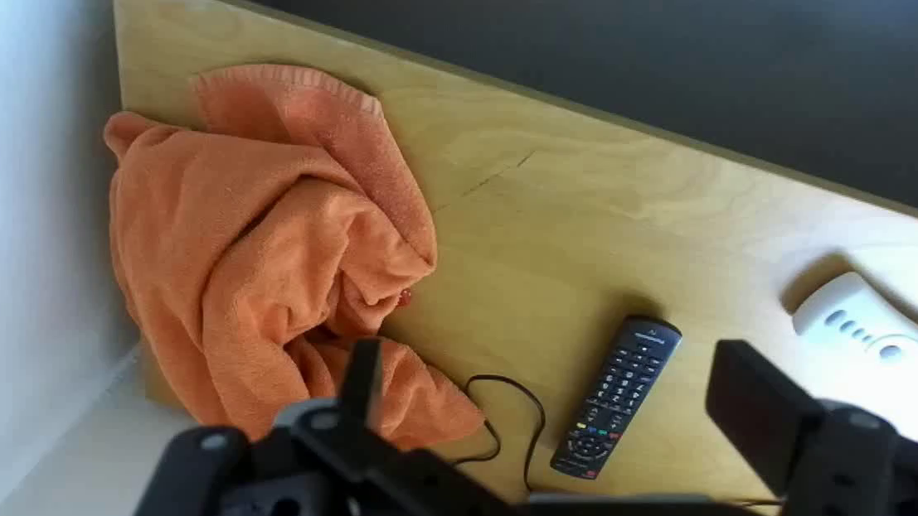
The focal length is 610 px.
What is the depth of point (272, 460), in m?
0.111
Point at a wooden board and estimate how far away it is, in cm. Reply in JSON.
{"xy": [606, 223], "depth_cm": 49.1}
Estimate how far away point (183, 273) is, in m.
0.485
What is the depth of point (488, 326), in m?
0.578
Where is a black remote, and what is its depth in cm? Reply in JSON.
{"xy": [646, 339], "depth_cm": 52.4}
